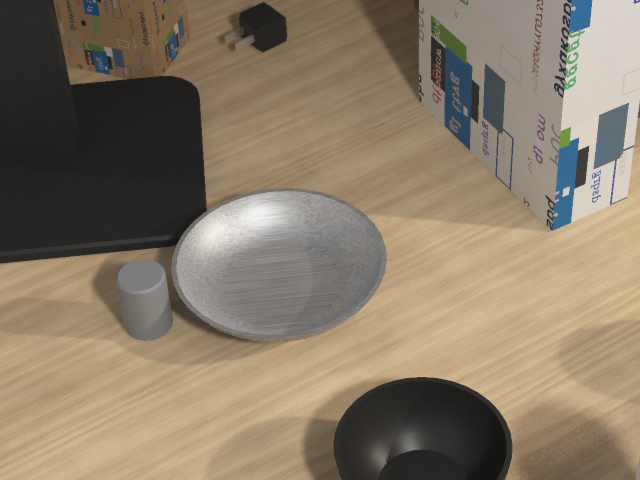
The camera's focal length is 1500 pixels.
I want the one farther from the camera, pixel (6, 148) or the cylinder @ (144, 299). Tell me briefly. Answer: Pixel (6, 148) is farther.
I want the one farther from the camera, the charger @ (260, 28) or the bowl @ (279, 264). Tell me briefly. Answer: The charger is farther.
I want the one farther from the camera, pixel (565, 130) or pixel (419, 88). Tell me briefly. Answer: Pixel (419, 88) is farther.
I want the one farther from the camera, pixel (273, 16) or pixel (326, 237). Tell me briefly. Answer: Pixel (273, 16) is farther.
